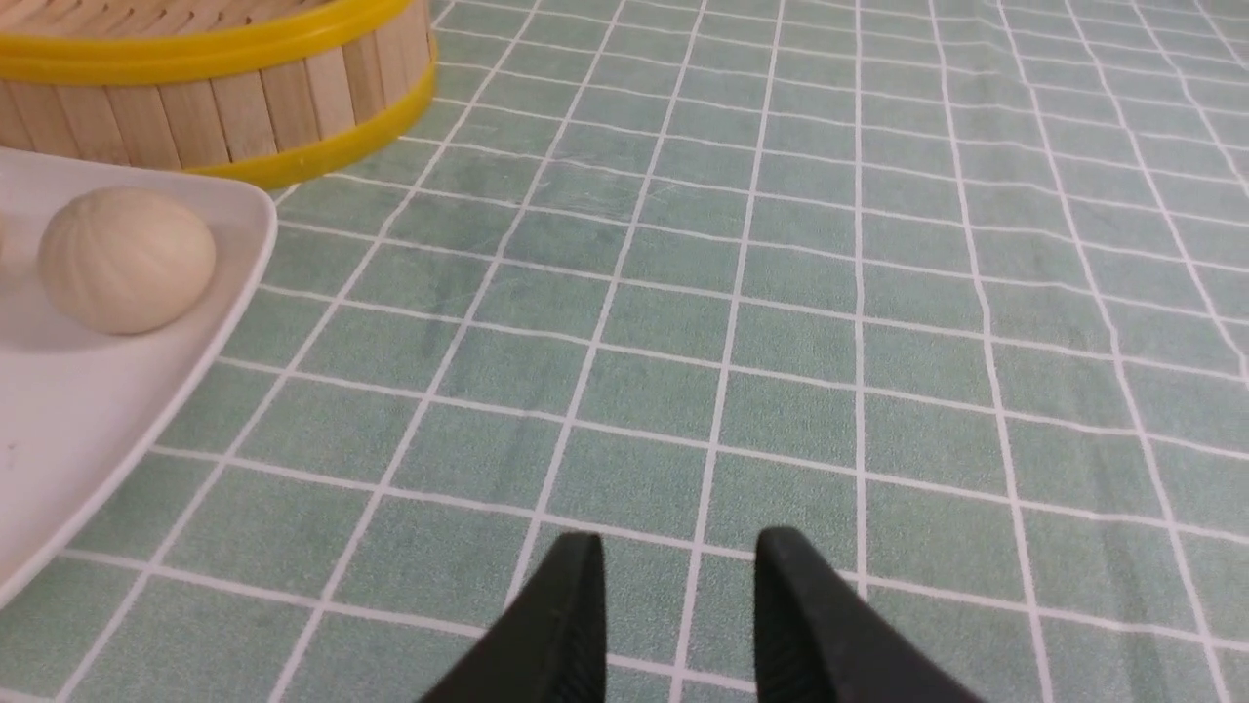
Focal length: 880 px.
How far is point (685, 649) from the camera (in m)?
0.239
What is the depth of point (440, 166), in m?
0.403
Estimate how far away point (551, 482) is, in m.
0.276
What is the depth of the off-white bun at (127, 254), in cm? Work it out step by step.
Physical span: about 4.9 cm
Edges: (91, 328), (158, 193)
Apparent span = sqrt((158 - 91)^2 + (328 - 193)^2) = 151 px
Distance from the camera = focal length * physical span / apparent span = 880 * 4.9 / 151 = 28.6 cm
